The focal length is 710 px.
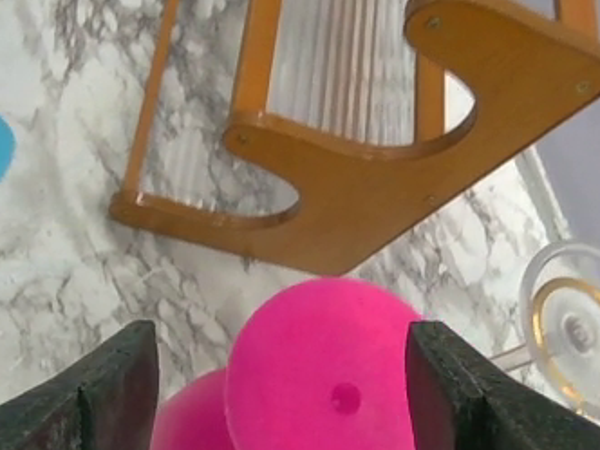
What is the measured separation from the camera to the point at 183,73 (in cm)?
60.0

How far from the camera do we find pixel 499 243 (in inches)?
26.67

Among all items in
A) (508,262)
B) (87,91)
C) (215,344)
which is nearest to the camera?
(215,344)

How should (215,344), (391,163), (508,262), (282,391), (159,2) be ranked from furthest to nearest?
(508,262) > (159,2) > (215,344) > (391,163) > (282,391)

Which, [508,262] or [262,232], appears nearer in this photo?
[262,232]

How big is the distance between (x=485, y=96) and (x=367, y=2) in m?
0.41

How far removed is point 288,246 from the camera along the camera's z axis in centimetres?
53.1

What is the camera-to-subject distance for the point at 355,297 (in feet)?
0.72

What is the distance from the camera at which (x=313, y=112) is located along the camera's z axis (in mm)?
642

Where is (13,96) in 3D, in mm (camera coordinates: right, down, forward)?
(-212, -95, 531)

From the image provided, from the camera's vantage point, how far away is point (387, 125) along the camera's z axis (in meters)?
0.68

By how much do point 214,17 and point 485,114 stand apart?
1.129 ft

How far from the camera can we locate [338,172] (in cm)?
43.2

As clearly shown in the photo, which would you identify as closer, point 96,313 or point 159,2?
point 96,313

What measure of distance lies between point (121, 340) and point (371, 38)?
624 mm

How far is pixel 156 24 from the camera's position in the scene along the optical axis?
608mm

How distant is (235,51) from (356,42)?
0.13 m

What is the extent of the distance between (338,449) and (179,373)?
320 millimetres

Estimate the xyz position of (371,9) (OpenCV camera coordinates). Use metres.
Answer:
(0.073, -0.218, 0.726)

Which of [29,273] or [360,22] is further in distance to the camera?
[360,22]

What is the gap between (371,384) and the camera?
212 mm

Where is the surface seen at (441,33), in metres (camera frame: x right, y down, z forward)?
(0.063, -0.085, 0.317)

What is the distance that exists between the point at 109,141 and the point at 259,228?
0.457ft
